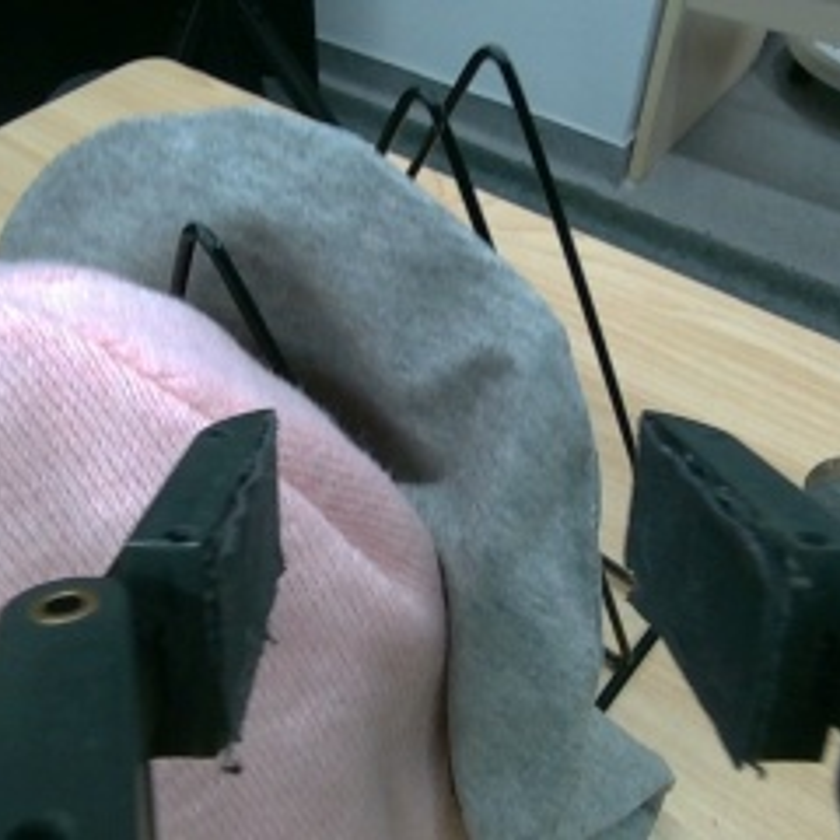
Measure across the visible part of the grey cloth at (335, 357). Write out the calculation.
Real span ≈ 14.6 cm
Edges: (142, 120), (596, 676)
Span in pixels = √((596 − 142)² + (676 − 120)²) = 718 px
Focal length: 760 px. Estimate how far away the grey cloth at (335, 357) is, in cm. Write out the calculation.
Distance from the camera = focal length × real span ÷ span in pixels = 760 × 14.6 ÷ 718 = 15.5 cm
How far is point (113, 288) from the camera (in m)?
0.122
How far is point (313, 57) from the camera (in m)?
1.378
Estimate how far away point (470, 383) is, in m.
0.141
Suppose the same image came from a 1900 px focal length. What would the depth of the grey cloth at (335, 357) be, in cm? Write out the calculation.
Distance from the camera = focal length × real span ÷ span in pixels = 1900 × 14.6 ÷ 718 = 38.6 cm
